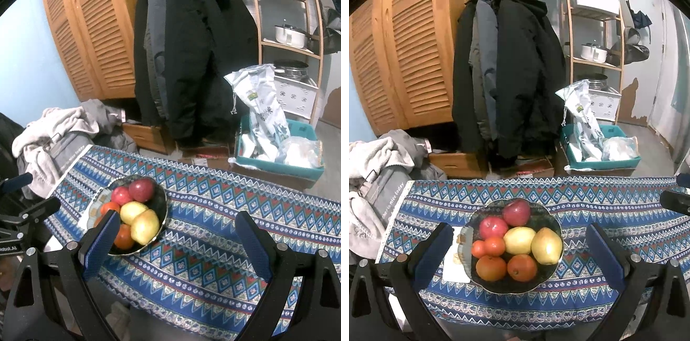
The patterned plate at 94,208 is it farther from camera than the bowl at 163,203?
yep
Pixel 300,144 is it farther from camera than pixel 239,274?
yep
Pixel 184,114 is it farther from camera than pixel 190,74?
yep
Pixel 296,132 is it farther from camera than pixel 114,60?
nope
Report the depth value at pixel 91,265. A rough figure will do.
roughly 3 inches
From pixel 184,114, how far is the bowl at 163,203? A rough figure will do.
roughly 14 inches
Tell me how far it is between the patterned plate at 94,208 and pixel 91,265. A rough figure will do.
roughly 18 inches
